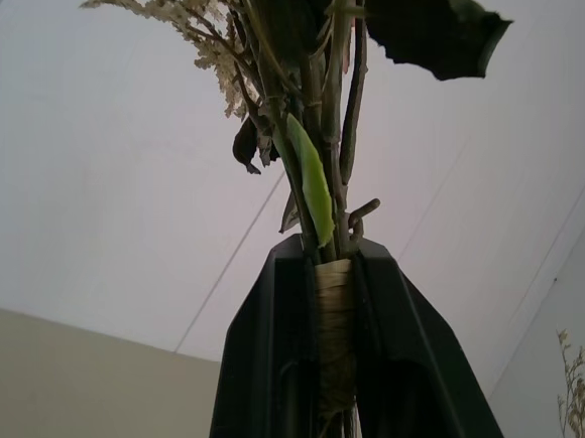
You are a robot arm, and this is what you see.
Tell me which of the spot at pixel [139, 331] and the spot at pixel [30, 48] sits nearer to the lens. The spot at pixel [30, 48] is nearer the lens.
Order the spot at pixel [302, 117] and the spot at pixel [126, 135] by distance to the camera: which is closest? The spot at pixel [302, 117] is nearer.
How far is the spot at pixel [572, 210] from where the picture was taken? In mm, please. Depth: 1101 millimeters.
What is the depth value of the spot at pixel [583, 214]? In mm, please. Roughly 1098 millimeters.
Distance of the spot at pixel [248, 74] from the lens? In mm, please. 93 millimeters or so.
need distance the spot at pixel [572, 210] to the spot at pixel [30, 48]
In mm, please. It's about 1263 millimeters.
